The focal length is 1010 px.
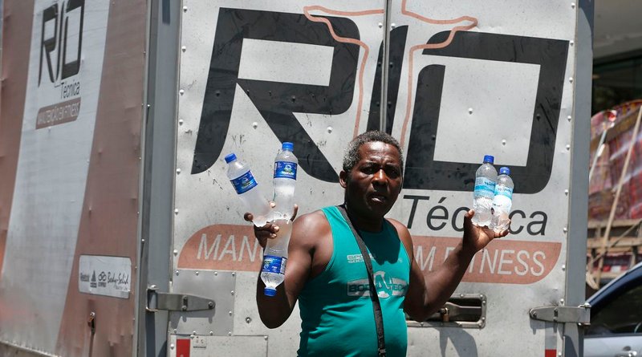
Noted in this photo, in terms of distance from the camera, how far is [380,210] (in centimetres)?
372

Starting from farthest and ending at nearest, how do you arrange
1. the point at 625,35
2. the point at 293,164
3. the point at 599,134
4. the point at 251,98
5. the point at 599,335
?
the point at 625,35
the point at 599,134
the point at 599,335
the point at 251,98
the point at 293,164

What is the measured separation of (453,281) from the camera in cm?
410

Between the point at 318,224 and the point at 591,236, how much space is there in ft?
27.9

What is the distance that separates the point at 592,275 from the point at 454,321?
6948 millimetres

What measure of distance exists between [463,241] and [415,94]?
3.19ft

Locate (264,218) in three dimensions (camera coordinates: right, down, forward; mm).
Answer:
(-195, 138, 3492)

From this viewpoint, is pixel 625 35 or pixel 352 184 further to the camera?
pixel 625 35

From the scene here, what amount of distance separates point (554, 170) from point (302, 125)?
4.15 ft

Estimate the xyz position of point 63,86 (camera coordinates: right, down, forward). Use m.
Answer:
(-1.38, -0.49, 5.44)

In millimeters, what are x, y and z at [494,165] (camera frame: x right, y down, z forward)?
(819, -61, 4781)

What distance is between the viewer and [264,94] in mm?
4535

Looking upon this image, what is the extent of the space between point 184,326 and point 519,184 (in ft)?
5.64

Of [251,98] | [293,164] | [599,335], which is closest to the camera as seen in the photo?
[293,164]

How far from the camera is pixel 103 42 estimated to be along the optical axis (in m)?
4.97

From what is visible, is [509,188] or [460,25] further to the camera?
[460,25]

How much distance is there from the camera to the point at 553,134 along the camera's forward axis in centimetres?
489

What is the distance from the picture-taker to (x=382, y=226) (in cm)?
387

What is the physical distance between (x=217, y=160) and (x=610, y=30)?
425 inches

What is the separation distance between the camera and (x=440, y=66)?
188 inches

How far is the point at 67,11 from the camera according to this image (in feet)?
17.9

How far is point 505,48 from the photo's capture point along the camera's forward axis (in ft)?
16.0

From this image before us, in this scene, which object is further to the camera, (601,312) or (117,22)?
(601,312)
